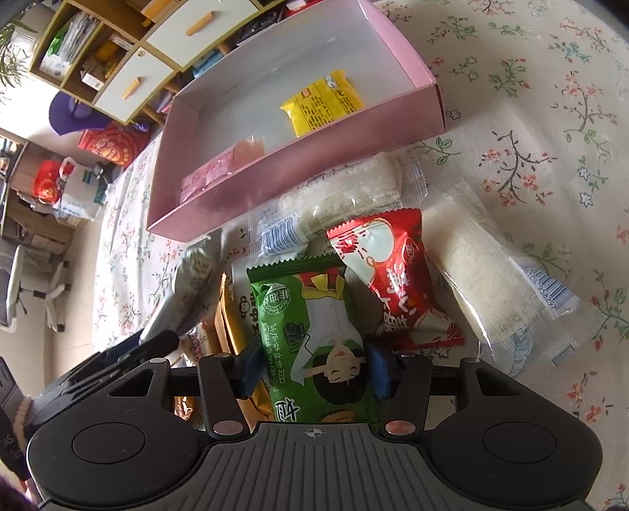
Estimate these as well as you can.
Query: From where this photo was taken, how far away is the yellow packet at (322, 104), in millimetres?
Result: I'd estimate 188 mm.
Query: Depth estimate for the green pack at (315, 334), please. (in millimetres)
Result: Its depth is about 116 mm.
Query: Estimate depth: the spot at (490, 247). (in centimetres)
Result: Depth: 11.0 cm.
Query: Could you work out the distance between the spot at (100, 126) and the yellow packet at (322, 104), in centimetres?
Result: It's about 135.8 cm.
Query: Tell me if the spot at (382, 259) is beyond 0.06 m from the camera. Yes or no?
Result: Yes.
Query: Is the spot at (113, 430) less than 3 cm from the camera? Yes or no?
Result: No.
